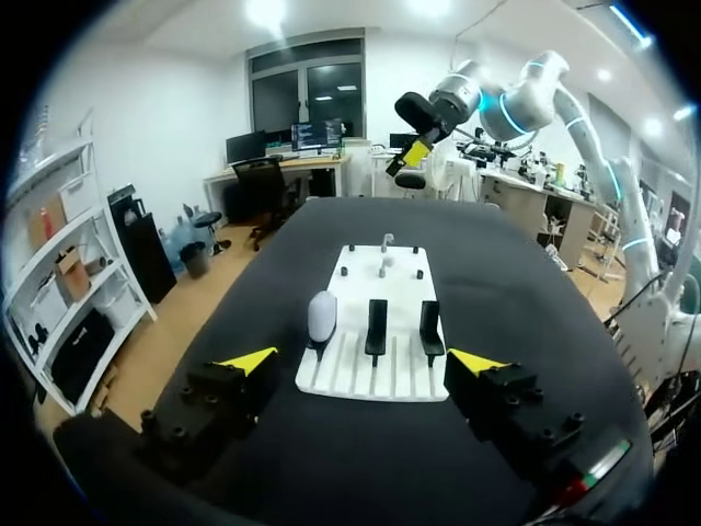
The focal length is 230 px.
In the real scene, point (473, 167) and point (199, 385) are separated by 137.5 centimeters, point to point.
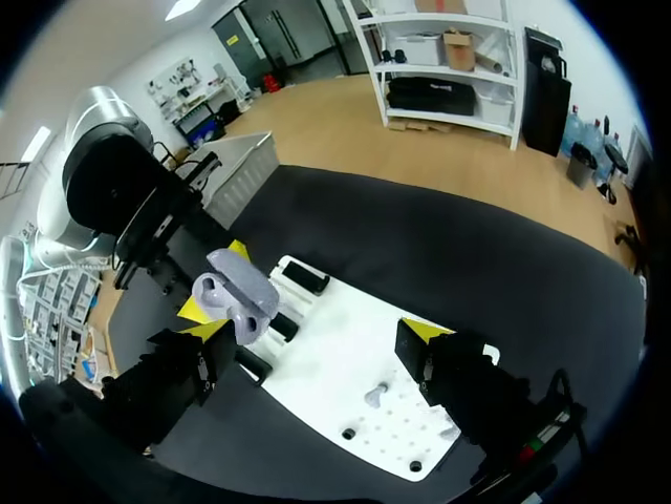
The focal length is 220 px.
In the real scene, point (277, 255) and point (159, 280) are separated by 19.6 centimeters, point to point.
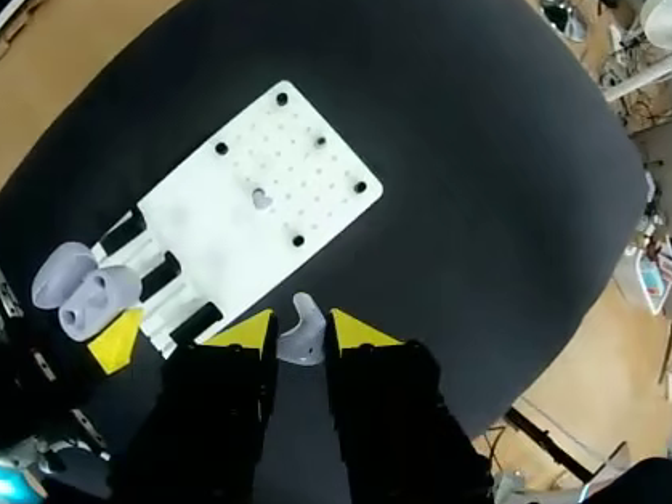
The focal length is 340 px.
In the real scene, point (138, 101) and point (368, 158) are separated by 26.9 centimeters, point to point.
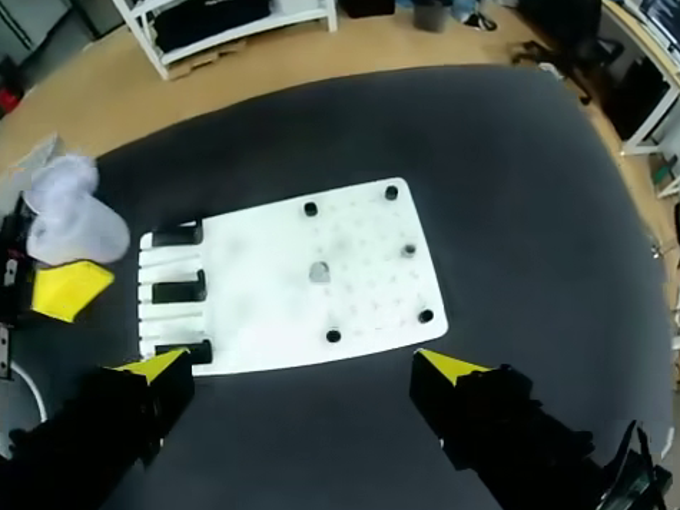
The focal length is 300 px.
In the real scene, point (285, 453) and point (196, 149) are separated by 35.8 centimeters, point to point.
